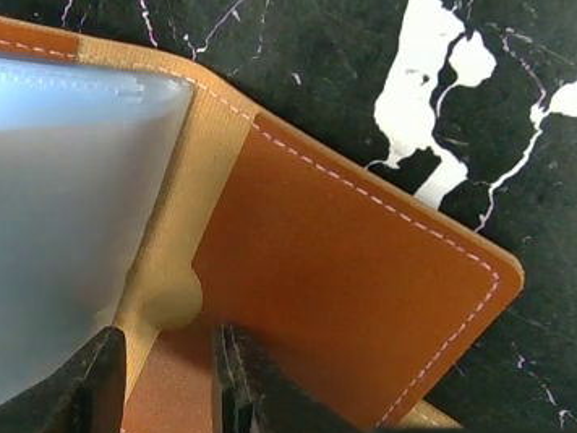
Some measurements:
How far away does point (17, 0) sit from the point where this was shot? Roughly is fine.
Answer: 14 centimeters
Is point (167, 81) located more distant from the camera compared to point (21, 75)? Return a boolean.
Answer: true
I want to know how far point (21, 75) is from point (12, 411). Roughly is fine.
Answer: 5 centimeters
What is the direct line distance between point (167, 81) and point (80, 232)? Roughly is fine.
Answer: 3 centimeters
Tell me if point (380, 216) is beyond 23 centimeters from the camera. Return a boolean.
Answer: false
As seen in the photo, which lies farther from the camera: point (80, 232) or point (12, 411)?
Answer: point (80, 232)
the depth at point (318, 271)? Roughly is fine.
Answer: 13 centimeters
